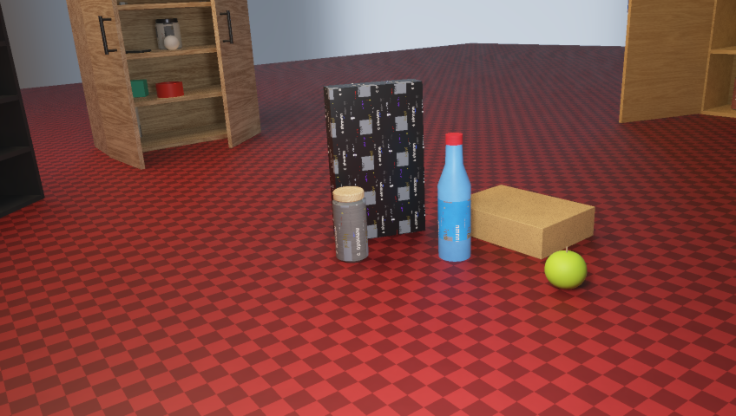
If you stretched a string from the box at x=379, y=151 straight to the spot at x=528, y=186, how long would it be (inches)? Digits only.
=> 20.3
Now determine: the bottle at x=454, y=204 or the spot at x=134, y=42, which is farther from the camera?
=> spot at x=134, y=42
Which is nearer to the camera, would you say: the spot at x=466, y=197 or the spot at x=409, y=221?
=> spot at x=466, y=197
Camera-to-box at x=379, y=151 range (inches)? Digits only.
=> 46.7
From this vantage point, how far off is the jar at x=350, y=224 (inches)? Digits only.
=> 43.0
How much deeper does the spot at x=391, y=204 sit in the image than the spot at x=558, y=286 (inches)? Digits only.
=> 10.3
